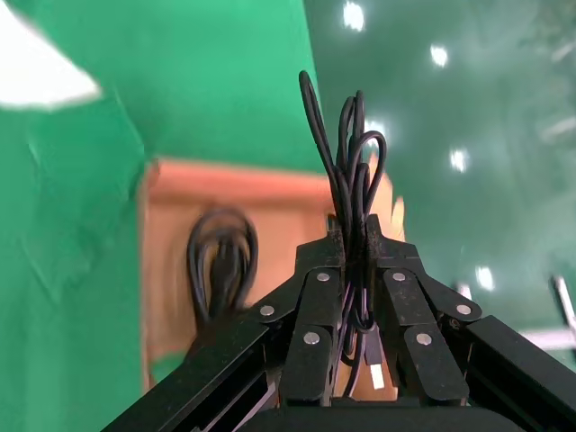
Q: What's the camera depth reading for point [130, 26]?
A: 13.9 inches.
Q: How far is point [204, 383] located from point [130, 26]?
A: 14.0 inches.
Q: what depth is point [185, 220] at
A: 12.8 inches.
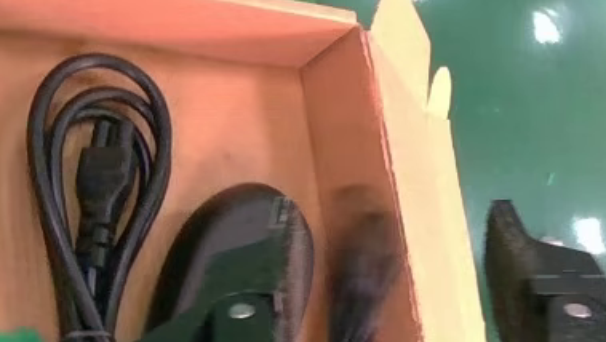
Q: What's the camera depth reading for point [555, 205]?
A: 61.6 inches.
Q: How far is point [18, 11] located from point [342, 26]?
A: 5.6 inches.
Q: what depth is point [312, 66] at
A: 14.5 inches.
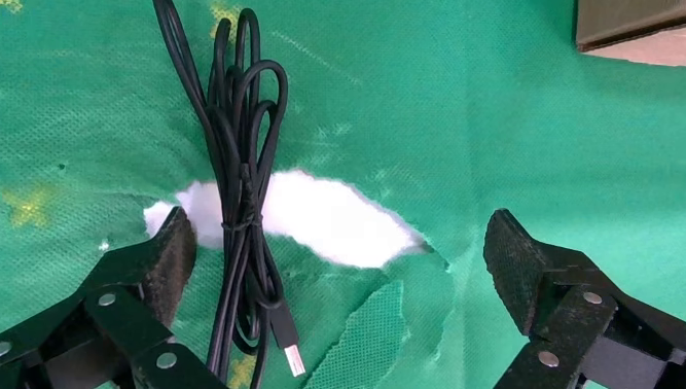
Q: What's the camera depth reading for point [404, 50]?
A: 7.2 inches.
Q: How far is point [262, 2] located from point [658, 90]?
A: 7.9 inches.
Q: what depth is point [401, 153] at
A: 7.3 inches.
